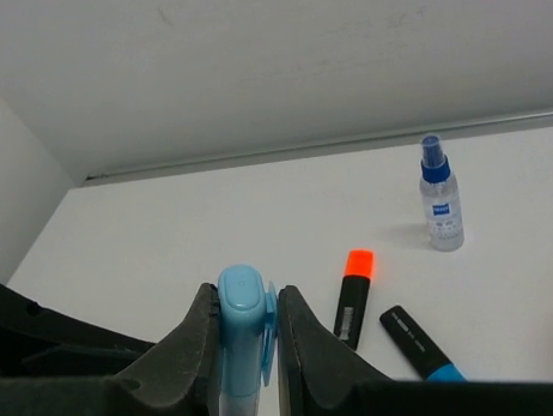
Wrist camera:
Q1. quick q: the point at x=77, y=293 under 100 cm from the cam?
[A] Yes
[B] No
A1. A

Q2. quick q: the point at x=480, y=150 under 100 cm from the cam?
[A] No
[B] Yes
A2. B

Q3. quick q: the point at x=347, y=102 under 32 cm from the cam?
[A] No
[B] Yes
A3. A

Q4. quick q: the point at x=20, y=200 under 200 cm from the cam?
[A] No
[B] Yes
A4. B

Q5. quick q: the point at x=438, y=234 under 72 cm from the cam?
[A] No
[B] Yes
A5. B

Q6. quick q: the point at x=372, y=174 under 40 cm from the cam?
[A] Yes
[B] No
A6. B

